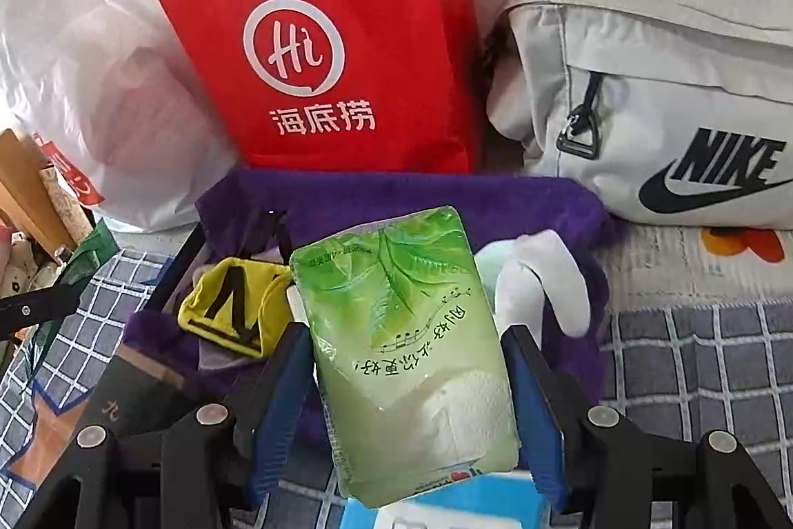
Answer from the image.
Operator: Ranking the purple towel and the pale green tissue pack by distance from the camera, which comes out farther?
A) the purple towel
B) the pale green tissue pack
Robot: A)
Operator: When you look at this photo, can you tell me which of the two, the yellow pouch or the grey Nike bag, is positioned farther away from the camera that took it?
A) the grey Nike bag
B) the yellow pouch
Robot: B)
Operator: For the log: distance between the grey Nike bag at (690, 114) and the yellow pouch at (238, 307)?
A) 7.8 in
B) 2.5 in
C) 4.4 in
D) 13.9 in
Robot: D)
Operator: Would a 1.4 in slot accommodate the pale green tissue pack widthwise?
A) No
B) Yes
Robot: A)
